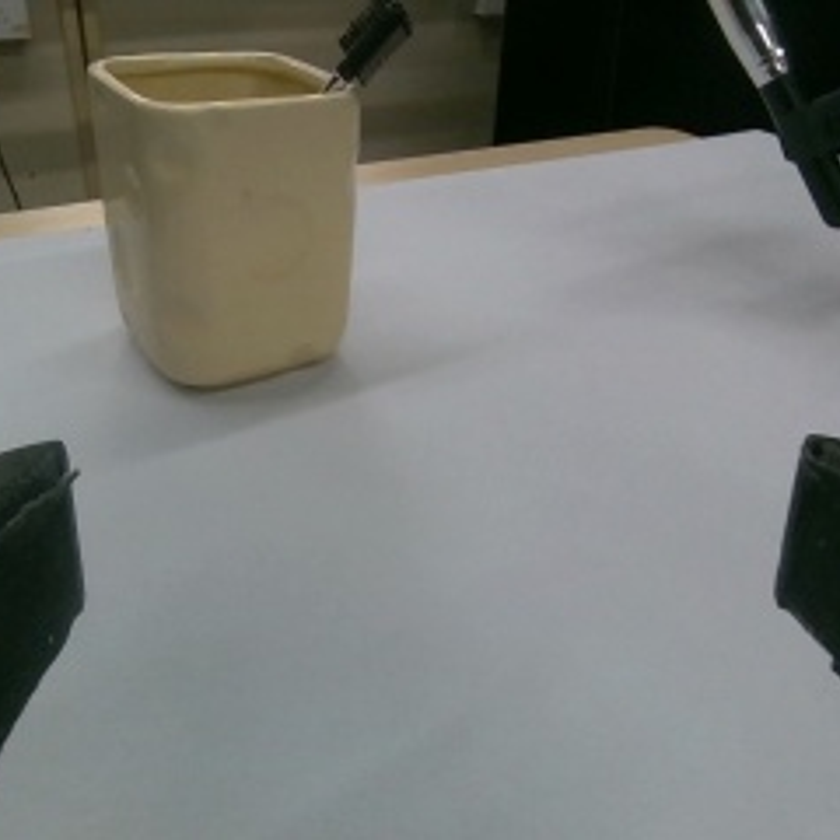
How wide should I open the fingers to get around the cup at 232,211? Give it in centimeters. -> Probably around 9 cm.
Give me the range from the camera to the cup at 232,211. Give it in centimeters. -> I'd say 25 cm.
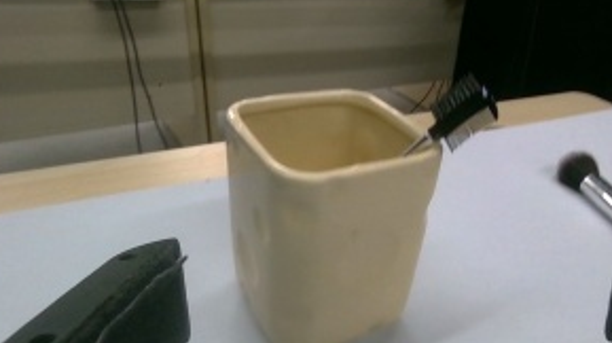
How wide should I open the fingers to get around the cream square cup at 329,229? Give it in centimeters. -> Probably around 10 cm.
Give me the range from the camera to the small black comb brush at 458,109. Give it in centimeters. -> I'd say 19 cm.
